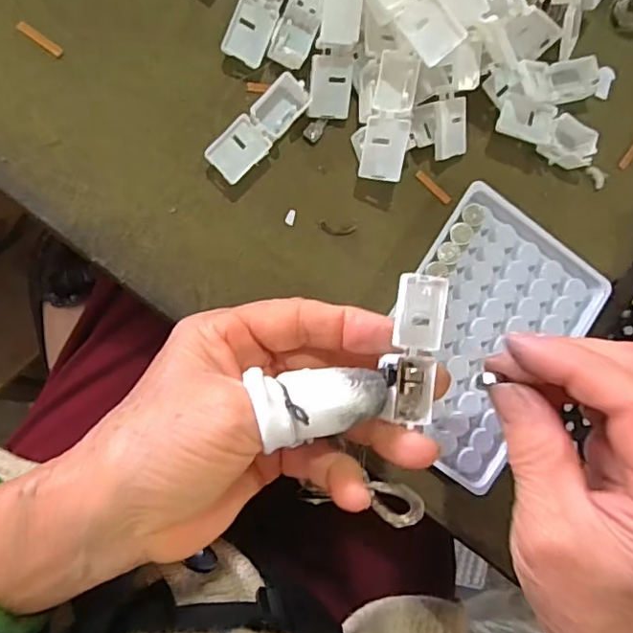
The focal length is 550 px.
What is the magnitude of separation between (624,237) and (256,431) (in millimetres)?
244

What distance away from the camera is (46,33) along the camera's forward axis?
0.784ft

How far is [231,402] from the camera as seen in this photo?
0.594 feet

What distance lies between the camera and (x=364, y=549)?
38.5cm

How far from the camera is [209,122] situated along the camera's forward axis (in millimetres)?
260

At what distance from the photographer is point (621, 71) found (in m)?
0.326

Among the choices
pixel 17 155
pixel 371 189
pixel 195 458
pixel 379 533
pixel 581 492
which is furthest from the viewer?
pixel 379 533

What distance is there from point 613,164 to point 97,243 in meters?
0.269

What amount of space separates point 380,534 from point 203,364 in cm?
25.0

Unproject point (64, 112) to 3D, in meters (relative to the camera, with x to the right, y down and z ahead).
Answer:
(-0.116, -0.093, 0.242)

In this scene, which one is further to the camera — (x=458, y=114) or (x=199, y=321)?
(x=458, y=114)

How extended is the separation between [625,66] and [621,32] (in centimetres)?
2.0

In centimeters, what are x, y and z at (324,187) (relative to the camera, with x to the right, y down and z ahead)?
(0.1, -6.3, 27.7)

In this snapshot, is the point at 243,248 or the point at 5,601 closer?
the point at 5,601

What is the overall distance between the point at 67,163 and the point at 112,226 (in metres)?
0.035

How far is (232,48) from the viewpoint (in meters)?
0.256

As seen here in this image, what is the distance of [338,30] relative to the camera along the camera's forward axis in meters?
0.253

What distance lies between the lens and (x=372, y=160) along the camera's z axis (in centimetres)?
26.8

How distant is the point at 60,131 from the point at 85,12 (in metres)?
0.055

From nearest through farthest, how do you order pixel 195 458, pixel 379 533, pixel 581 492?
pixel 195 458, pixel 581 492, pixel 379 533

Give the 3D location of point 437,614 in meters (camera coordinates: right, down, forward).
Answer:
(0.077, 0.199, 0.374)

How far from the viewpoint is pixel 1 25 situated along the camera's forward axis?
0.775 ft

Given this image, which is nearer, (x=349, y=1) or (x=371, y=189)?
(x=349, y=1)
